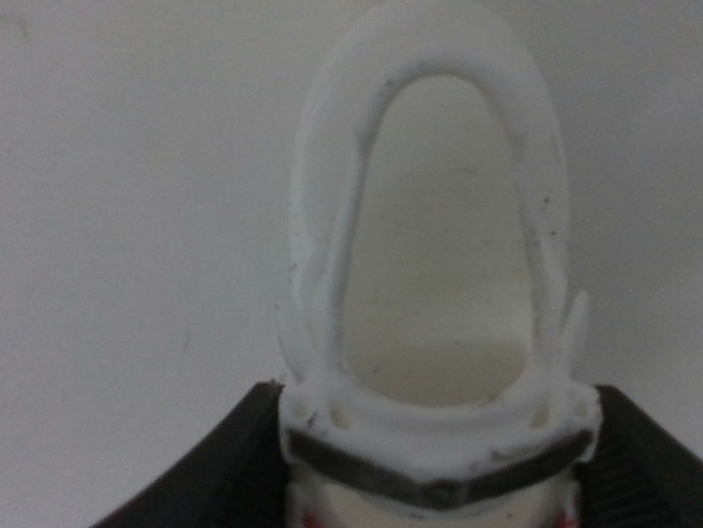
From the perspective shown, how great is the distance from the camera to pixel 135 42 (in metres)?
0.163

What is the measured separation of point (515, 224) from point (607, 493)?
0.200 feet

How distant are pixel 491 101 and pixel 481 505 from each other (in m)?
0.090

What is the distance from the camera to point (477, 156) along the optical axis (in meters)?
0.147

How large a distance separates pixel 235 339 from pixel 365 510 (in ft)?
0.256

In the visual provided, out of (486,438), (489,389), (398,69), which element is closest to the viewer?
(486,438)

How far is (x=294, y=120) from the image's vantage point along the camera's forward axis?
0.162 m

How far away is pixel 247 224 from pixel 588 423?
0.093 meters

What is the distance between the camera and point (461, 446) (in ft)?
0.336

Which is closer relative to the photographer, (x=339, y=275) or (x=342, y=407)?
(x=342, y=407)

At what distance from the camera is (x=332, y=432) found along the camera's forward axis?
104 mm

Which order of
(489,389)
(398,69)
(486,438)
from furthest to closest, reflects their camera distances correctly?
(398,69) → (489,389) → (486,438)

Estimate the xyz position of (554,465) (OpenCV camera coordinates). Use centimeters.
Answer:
(3.0, 3.0, 10.4)

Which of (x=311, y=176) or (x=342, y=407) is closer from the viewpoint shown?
(x=342, y=407)

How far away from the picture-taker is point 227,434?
9.8 centimetres

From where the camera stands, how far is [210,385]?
175 mm

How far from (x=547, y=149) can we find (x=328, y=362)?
2.76 inches

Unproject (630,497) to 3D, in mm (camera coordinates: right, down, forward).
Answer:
(37, 31, 92)

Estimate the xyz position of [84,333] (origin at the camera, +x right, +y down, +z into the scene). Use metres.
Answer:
(-0.065, 0.017, 0.176)

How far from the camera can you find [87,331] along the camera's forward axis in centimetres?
17.5

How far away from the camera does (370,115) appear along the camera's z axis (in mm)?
152

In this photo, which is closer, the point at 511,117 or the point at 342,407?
the point at 342,407

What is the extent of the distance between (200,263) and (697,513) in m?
0.122
